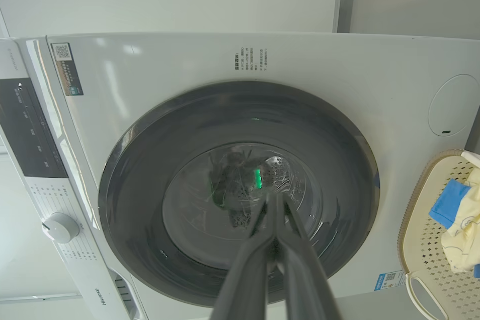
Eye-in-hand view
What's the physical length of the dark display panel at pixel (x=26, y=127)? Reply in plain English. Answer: In real life, the dark display panel at pixel (x=26, y=127) is about 0.135 m long.
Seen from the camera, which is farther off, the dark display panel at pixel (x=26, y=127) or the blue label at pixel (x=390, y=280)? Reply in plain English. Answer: Seen from the camera, of the dark display panel at pixel (x=26, y=127) and the blue label at pixel (x=390, y=280) the further one is the blue label.
